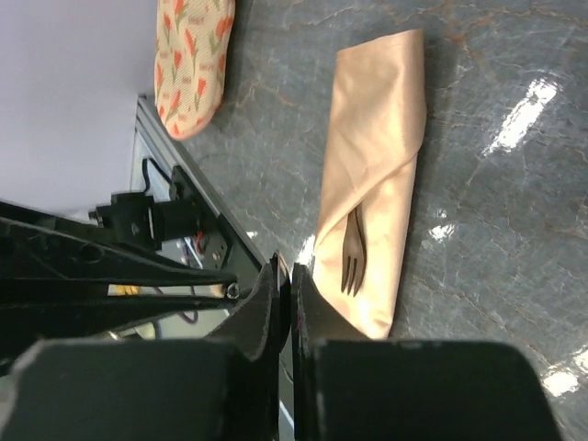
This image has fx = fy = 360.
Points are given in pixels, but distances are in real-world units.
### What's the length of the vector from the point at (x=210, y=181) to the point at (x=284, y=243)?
18.1 cm

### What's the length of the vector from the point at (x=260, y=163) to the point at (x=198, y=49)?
14.8 cm

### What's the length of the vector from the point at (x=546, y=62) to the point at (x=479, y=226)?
10.2 cm

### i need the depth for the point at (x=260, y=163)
42.3 cm

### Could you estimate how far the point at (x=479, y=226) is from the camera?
24.0 cm

